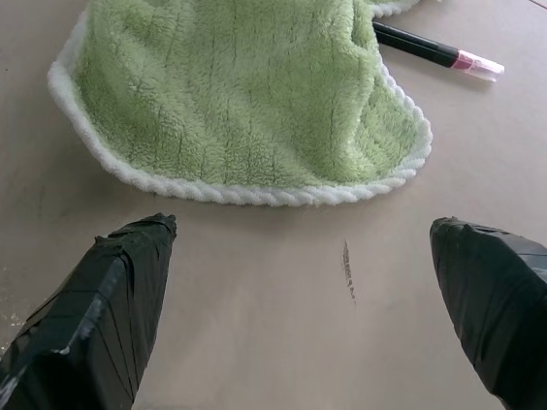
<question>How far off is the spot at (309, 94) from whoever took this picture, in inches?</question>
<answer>6.8 in.</answer>
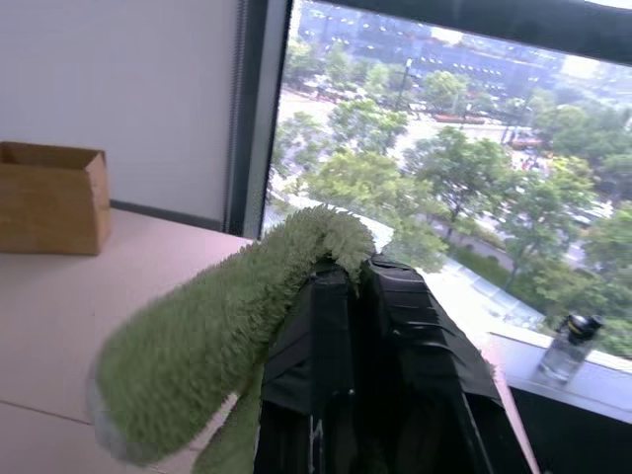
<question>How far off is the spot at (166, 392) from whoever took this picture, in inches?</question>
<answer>3.6 in.</answer>
